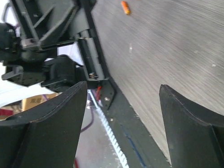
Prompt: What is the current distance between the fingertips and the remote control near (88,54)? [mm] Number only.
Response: 61

